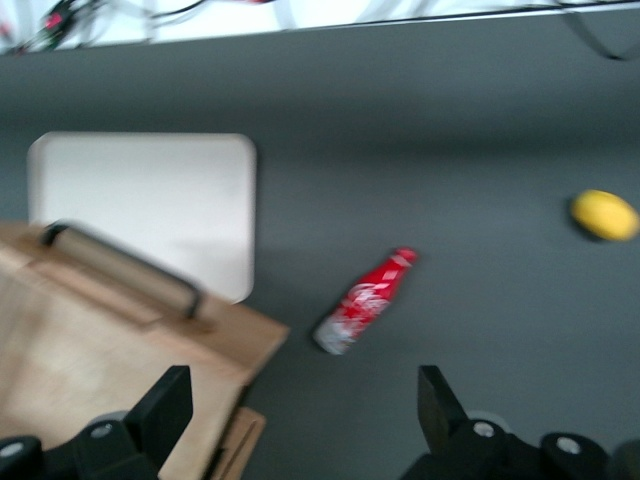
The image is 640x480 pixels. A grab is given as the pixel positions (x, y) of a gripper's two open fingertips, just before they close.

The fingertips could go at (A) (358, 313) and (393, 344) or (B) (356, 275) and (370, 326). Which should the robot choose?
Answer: B

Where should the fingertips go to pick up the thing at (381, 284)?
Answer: [[348, 282], [384, 312]]

